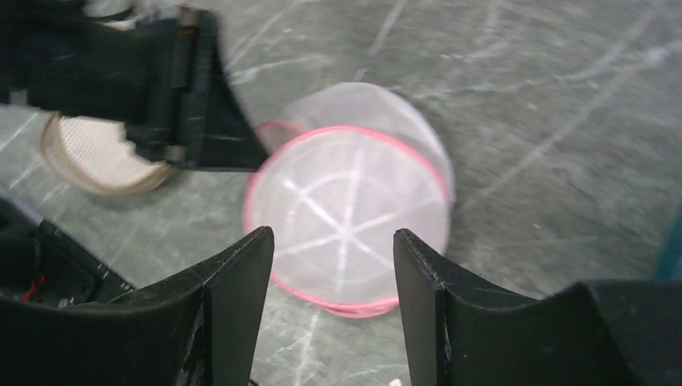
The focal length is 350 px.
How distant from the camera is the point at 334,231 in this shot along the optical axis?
265mm

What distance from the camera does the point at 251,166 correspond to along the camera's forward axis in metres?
0.273

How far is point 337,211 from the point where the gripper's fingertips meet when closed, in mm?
115

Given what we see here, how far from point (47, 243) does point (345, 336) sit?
352mm

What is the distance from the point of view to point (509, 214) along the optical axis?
0.994 feet

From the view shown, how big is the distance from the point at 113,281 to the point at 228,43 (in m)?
0.291

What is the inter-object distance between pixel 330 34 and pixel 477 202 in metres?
0.228

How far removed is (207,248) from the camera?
1.172ft

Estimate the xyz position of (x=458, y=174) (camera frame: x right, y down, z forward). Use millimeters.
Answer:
(101, -15, 318)

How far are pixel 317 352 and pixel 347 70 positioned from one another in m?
0.276

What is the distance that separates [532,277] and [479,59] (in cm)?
20.5

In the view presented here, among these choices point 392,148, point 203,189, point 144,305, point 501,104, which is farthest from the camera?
point 203,189

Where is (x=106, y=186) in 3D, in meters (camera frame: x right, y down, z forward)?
(-0.253, -0.005, 0.363)

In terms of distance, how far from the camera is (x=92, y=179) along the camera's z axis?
0.368 metres

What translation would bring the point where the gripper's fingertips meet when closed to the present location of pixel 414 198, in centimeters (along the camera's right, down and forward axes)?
(5.6, -1.4, 11.0)

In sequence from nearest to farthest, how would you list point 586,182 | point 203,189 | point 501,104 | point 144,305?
point 144,305 < point 586,182 < point 501,104 < point 203,189

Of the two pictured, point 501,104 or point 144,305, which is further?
point 501,104

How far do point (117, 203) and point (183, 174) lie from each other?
88 mm

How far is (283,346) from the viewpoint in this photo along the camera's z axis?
32.4cm

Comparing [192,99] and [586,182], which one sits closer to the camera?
[192,99]

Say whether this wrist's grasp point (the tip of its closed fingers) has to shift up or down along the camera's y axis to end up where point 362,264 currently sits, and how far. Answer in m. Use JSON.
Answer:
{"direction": "down", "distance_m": 0.036}

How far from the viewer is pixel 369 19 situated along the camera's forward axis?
363 millimetres

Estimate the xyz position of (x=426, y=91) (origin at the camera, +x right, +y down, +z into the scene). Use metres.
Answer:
(0.077, -0.097, 0.337)

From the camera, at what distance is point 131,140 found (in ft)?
0.762

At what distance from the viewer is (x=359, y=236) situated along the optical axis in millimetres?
263

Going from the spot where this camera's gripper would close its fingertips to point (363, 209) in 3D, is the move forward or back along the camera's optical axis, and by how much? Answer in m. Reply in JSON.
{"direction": "forward", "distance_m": 0.113}

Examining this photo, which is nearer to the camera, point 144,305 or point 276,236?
point 144,305
